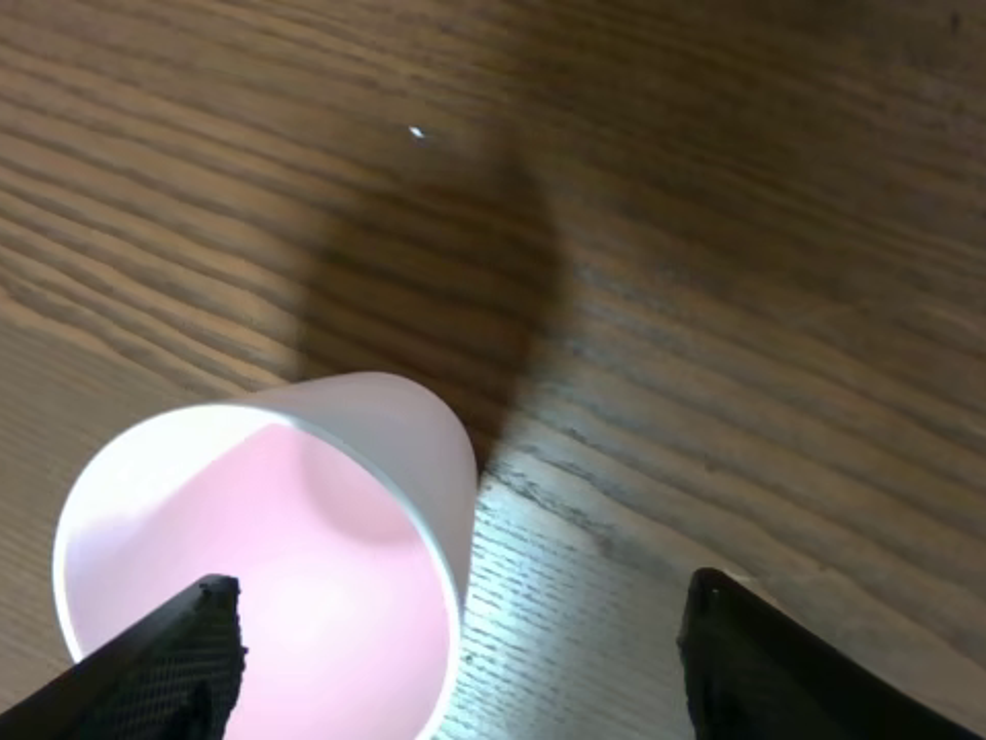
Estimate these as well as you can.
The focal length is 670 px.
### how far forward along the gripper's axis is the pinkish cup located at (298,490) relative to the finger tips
Estimated 0.090 meters.

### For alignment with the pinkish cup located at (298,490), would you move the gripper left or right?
Looks like left.

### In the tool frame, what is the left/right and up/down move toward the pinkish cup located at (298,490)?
Move 0.043 meters left and 0.046 meters down.

